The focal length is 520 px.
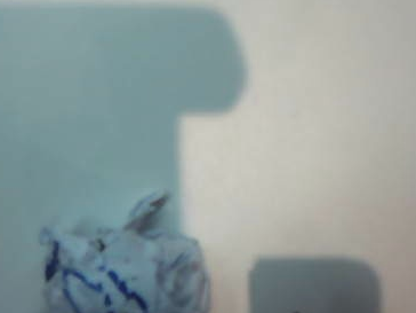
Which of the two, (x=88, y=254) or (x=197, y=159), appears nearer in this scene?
(x=88, y=254)

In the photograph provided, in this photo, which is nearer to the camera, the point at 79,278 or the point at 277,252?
the point at 79,278

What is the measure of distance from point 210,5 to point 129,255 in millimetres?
64

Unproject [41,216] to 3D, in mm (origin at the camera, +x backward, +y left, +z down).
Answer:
(-129, 42, 15)

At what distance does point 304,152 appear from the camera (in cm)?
13.1

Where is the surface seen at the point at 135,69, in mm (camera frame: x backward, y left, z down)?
(-128, 18, -22)

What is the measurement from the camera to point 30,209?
12.9cm

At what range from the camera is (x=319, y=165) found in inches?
5.18

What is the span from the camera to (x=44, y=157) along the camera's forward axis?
128 millimetres

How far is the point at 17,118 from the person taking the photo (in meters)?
0.127

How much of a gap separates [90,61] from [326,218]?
71 millimetres

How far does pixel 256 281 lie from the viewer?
0.437ft

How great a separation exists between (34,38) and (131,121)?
0.104 feet

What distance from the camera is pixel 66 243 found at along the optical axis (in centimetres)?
11.2

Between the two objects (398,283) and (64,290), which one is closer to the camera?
(64,290)

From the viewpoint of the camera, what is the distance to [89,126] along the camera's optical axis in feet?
0.420

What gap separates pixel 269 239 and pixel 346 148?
30mm

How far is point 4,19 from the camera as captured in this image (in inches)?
4.93

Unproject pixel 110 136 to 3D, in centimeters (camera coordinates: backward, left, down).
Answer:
(-12.9, 2.4, -0.5)

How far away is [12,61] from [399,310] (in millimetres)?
115
